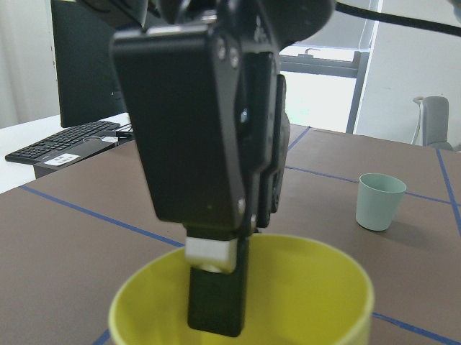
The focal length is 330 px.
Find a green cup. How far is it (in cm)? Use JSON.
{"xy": [370, 206], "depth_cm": 57.1}
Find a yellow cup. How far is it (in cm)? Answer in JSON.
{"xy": [311, 296], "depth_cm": 15.5}
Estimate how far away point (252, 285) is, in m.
0.164
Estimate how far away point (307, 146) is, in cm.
97.3
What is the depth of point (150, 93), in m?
0.100
